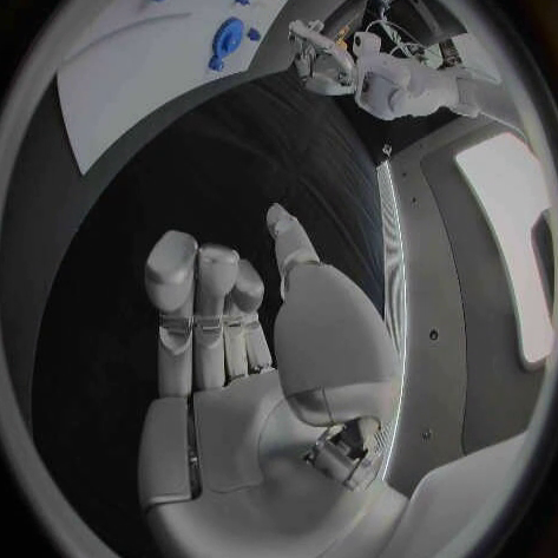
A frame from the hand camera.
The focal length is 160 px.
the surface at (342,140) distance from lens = 161.9 cm
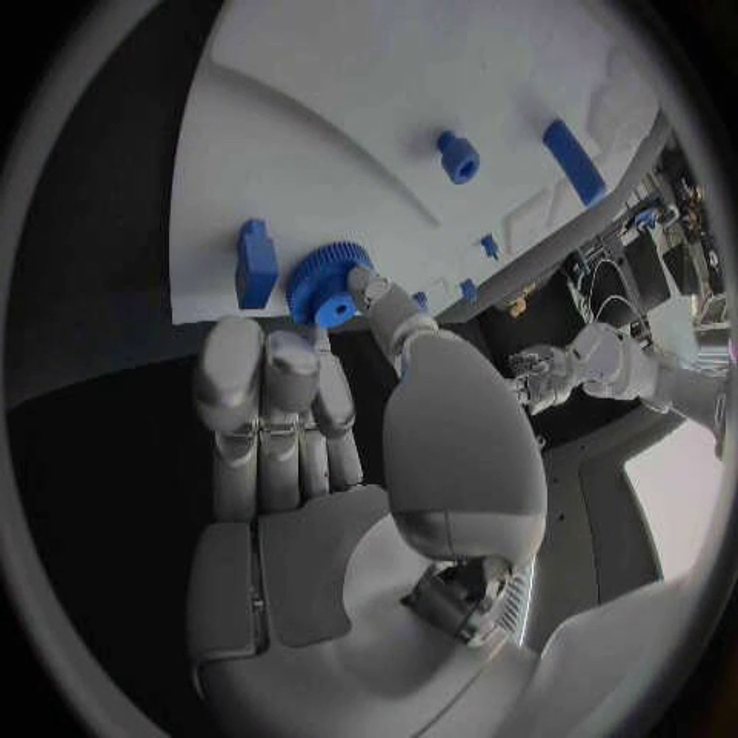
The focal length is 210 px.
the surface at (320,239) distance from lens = 10.2 cm
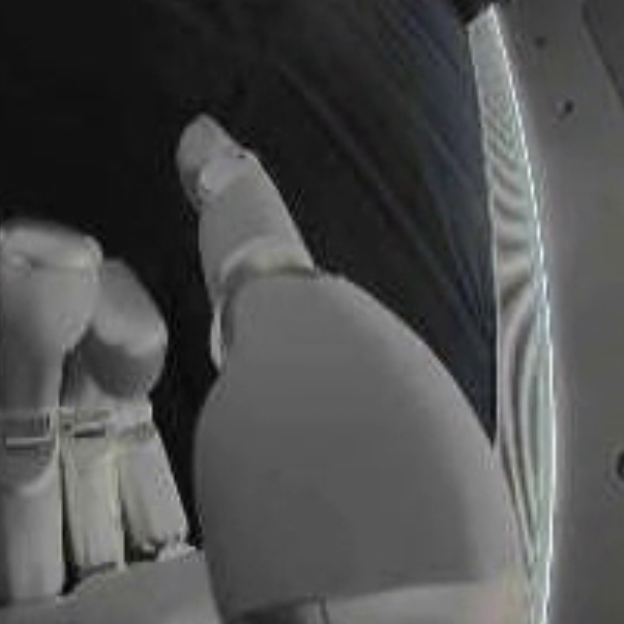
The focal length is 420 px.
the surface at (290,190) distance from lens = 95.0 cm
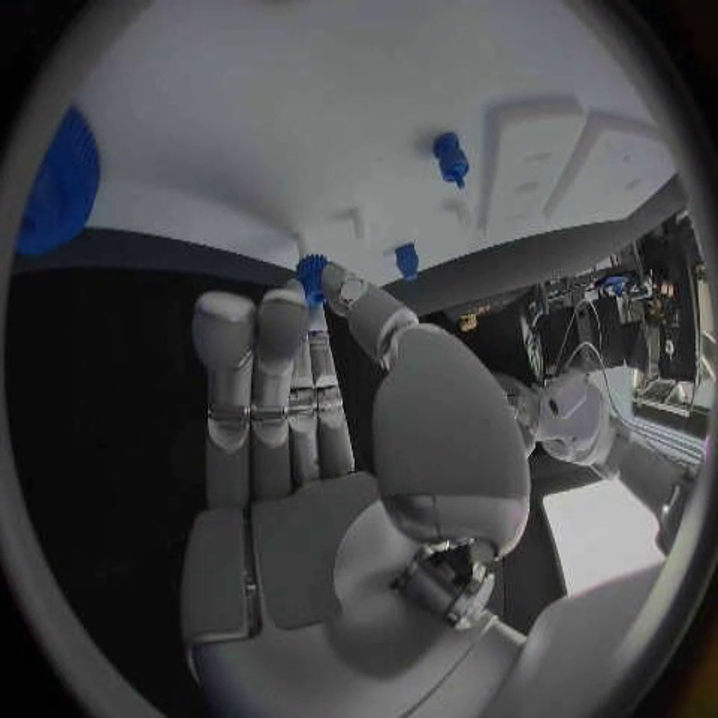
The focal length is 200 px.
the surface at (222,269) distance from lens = 14.3 cm
